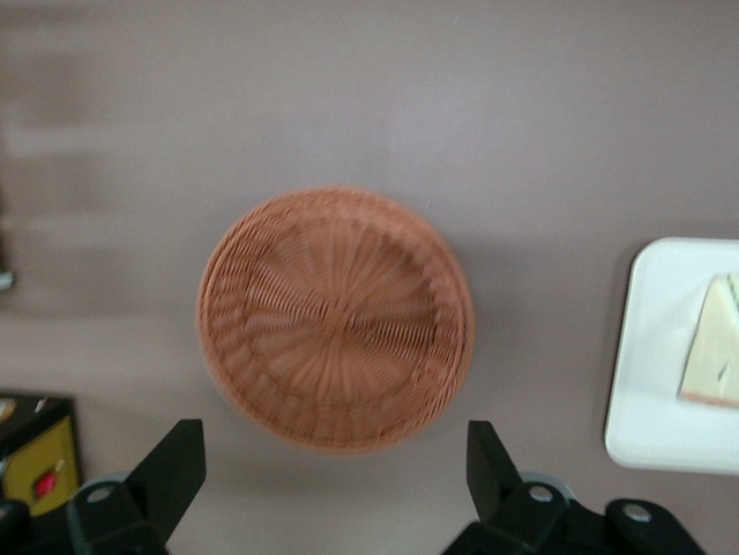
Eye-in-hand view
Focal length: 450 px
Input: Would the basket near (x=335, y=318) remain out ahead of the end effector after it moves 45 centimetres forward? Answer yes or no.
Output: no
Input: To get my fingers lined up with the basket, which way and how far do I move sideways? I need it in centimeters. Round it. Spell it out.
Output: left by three centimetres
